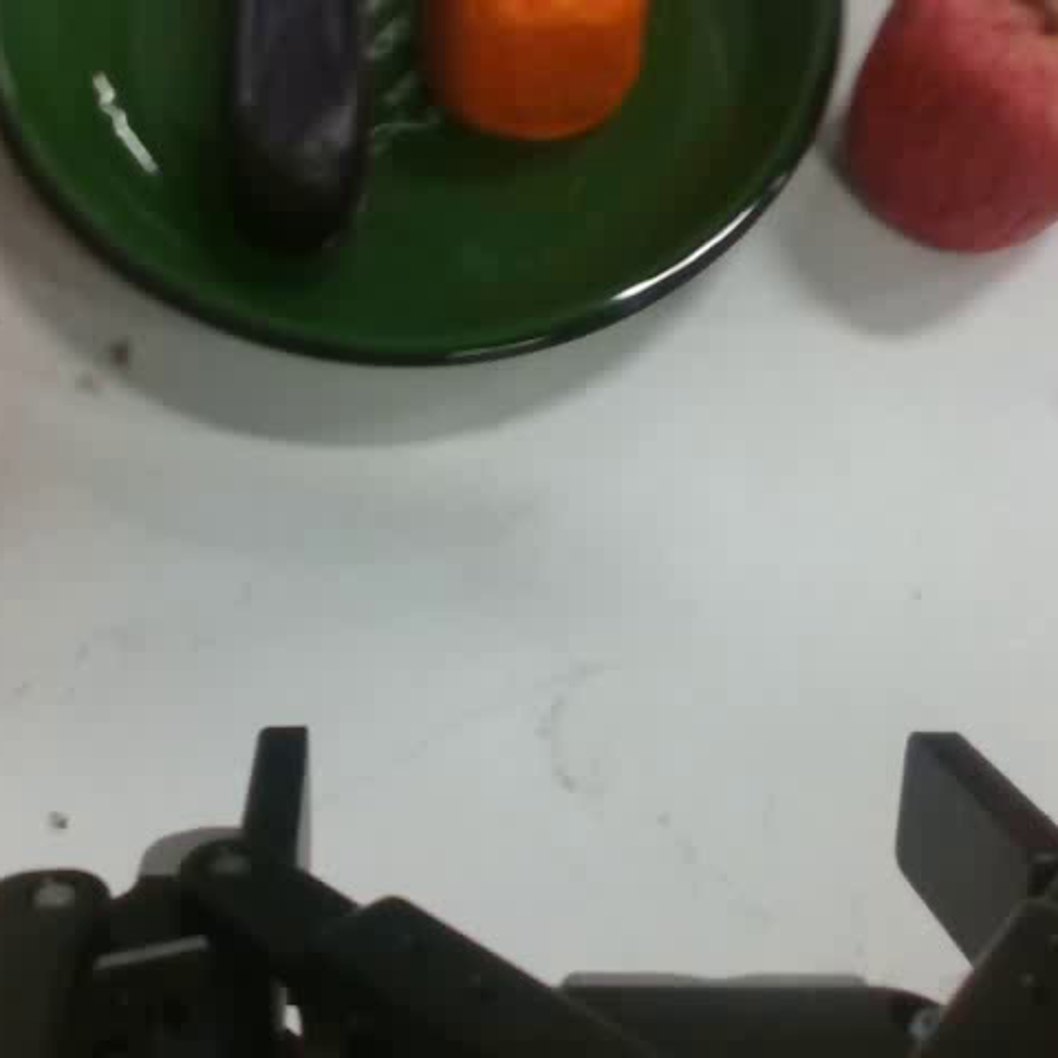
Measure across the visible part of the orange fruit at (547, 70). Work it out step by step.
Real span ≈ 5.3 cm
Endpoints: (428, 70), (638, 70)
Span in pixels = 638 − 428 = 210 px
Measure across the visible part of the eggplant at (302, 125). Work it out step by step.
Real span ≈ 3.2 cm
Endpoints: (232, 125), (369, 125)
Span in pixels = 369 − 232 = 137 px
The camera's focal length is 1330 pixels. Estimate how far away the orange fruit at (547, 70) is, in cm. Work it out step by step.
Depth = focal length × real span / span in pixels = 1330 × 5.3 / 210 = 33.6 cm
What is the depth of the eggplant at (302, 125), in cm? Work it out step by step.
Depth = focal length × real span / span in pixels = 1330 × 3.2 / 137 = 31.1 cm
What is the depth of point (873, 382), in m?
0.339
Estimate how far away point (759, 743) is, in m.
0.315
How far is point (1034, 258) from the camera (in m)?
0.347
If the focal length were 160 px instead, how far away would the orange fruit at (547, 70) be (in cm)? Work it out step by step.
Depth = focal length × real span / span in pixels = 160 × 5.3 / 210 = 4.0 cm
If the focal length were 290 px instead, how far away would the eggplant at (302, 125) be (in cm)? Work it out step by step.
Depth = focal length × real span / span in pixels = 290 × 3.2 / 137 = 6.8 cm
